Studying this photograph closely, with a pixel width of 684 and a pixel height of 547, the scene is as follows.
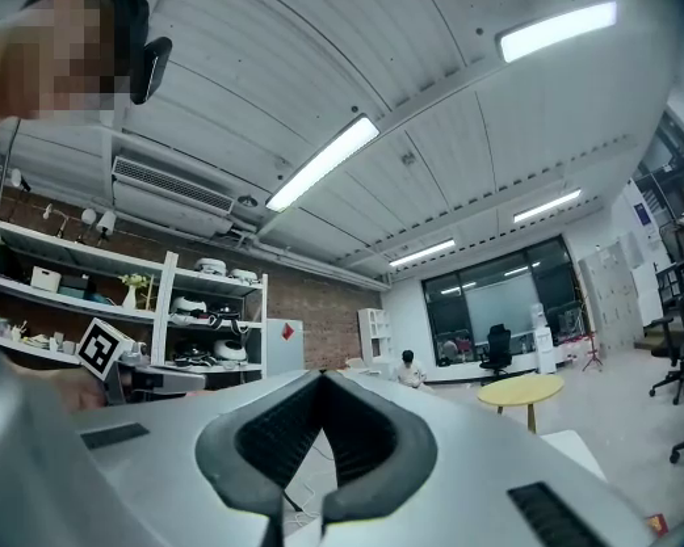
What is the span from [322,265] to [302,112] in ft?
7.968

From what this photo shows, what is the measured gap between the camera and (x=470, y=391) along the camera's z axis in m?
3.088

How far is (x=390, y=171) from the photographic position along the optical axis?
2.109 m

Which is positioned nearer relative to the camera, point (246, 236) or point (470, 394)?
point (246, 236)

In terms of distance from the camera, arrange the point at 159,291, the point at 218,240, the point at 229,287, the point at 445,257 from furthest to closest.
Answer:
the point at 445,257 → the point at 218,240 → the point at 229,287 → the point at 159,291

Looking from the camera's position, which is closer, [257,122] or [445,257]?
[257,122]

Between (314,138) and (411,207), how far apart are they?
1.747 meters

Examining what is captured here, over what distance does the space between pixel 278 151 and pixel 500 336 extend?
4.684 metres

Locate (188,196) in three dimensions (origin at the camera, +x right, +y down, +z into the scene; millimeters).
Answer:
(-1578, -813, 1645)

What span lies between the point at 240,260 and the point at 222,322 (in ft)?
4.477

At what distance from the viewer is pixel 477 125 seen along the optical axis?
152.1 cm

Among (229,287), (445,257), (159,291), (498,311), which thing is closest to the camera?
(159,291)

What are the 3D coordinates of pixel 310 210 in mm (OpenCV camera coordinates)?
(-428, -875, 2655)

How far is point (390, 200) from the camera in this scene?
8.523 ft

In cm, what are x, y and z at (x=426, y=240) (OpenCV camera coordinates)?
(169.1, -65.5, 385.1)

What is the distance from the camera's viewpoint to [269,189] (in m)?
2.174

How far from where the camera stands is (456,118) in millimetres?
1482

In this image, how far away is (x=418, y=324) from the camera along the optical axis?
478.6 centimetres

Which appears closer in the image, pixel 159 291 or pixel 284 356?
pixel 159 291

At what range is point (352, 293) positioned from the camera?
183.05 inches

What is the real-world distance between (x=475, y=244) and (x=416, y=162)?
321.6 cm

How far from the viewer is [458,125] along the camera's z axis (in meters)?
1.546

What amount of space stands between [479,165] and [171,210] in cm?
365.1
